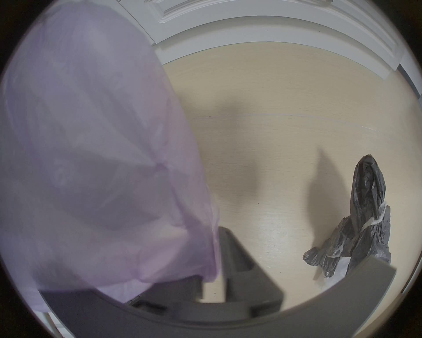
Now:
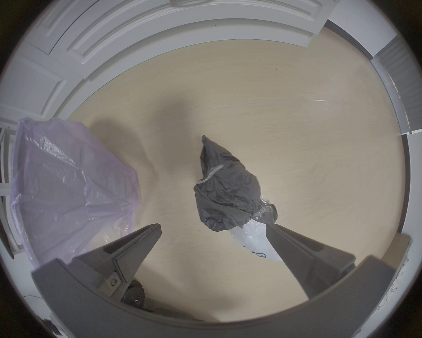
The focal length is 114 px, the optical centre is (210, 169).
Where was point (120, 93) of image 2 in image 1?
[203, 67]
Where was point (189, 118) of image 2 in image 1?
[308, 121]
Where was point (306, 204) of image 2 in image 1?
out of view
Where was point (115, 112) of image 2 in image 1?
[192, 86]
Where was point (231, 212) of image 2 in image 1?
moved
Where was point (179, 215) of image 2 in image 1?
[265, 250]
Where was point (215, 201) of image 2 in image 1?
moved
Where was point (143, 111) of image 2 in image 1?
[239, 93]
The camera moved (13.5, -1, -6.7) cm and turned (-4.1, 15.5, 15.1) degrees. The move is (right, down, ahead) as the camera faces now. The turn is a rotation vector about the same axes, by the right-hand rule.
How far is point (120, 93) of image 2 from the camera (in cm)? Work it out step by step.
Match in image 1: (203, 67)
Lens distortion: too large to triangulate
Depth by eye ≈ 25.0 cm
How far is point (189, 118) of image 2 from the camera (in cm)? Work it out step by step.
Match in image 1: (308, 121)
Lens distortion: too large to triangulate
Depth by eye ≈ 23.2 cm
